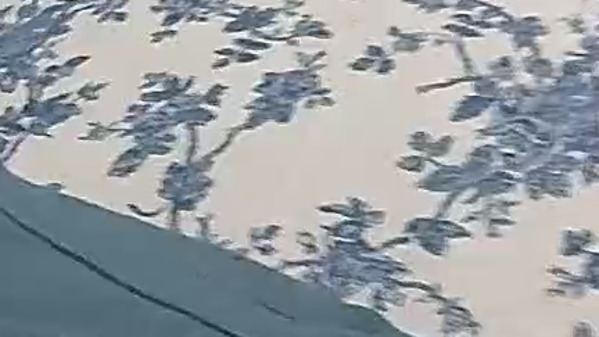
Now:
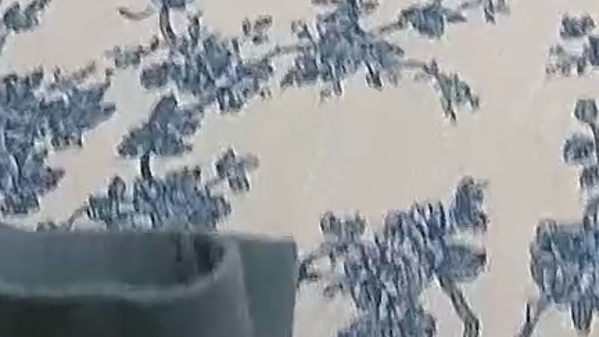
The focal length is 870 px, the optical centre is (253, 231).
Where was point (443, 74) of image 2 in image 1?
[445, 297]
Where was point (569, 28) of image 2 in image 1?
[570, 244]
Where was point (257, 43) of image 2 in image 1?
[264, 255]
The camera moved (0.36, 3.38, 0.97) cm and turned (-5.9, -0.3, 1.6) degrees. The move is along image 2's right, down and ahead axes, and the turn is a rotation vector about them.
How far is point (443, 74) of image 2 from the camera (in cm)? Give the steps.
In image 1: (445, 297)
Lens distortion: small
Corrected for the turn = (445, 297) rotated by (5.9, 0.3, -1.6) degrees = (450, 202)
Parallax in y = 202 - 74 = 128 px
Pixels from centre = 202 - 231 = -29 px
Depth = (focal length * move down - pixels from centre * move ahead) / parallax = (870 * 3.38 - (-29) * 0.97) / 128 = (2940.6 - (-28.13)) / 128 = 2968.73 / 128 = 23.2 cm
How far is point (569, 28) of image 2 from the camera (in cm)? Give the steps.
In image 1: (570, 244)
Lens distortion: too large to triangulate
Depth: about 23.0 cm
